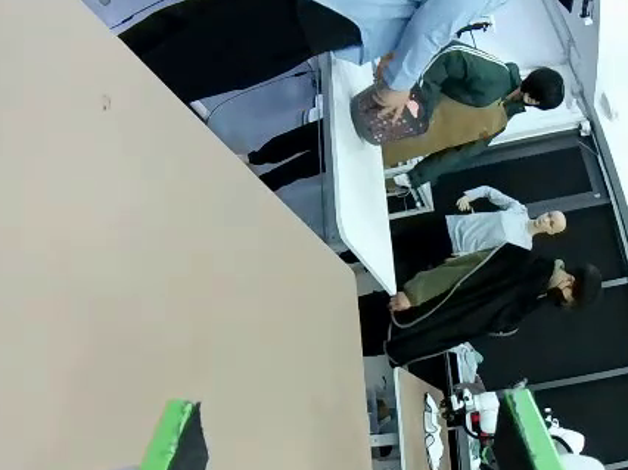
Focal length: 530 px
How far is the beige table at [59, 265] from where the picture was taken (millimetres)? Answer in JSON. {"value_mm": 468}
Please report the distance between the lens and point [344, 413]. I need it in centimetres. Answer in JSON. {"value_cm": 110.3}
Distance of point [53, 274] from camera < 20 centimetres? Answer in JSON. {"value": false}
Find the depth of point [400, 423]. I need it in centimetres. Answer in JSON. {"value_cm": 203.6}
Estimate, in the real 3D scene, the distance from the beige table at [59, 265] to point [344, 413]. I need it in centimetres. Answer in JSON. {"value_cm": 78.8}
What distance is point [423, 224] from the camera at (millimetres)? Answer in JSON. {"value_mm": 3482}
